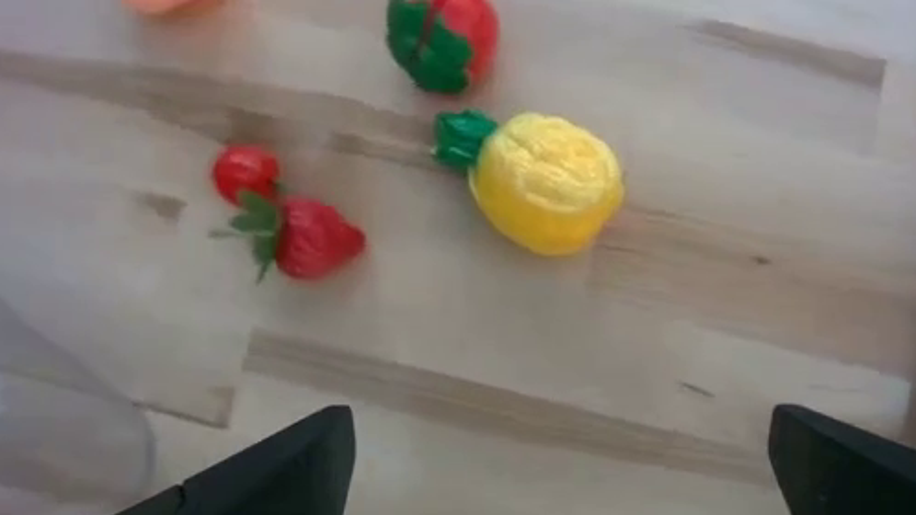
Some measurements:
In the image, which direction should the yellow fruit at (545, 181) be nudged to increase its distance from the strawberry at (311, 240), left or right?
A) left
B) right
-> B) right
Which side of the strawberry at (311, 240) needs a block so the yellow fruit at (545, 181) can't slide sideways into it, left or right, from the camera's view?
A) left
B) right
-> B) right
